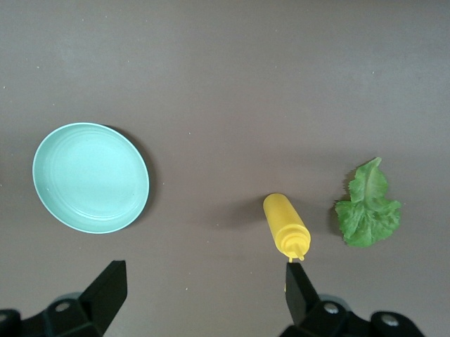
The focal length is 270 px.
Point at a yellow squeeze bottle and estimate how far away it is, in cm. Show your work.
Location: (285, 225)
Opposite edges: (272, 235), (300, 218)
Size in pixels = √((300 − 272)² + (235 − 218)²) = 33 px
Physical size ≈ 4.6 cm
Distance from the camera = focal length × physical size ÷ size in pixels = 270 × 4.6 ÷ 33 = 37.6 cm
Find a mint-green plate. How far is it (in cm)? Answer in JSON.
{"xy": [90, 177], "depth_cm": 48.1}
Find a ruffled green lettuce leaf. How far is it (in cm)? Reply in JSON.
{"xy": [368, 210], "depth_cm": 48.6}
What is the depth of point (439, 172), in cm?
48.0
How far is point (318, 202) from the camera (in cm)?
49.6
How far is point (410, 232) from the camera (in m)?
0.510
